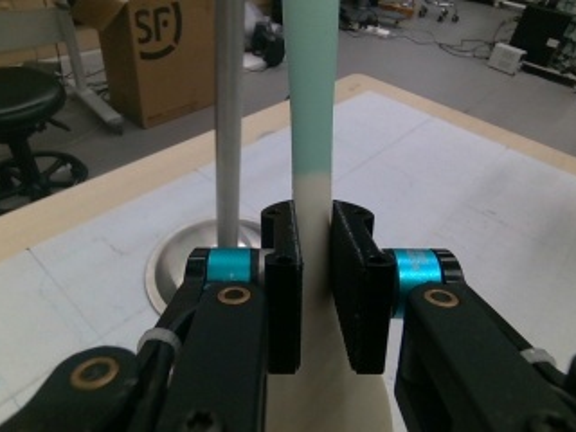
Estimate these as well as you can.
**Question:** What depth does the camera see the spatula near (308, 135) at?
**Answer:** ~9.7 centimeters.

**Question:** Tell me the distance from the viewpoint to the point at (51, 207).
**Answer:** ~40.8 centimeters.

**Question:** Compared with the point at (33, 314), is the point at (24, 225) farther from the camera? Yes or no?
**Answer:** Yes.

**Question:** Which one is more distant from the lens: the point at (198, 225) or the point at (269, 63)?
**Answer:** The point at (269, 63).

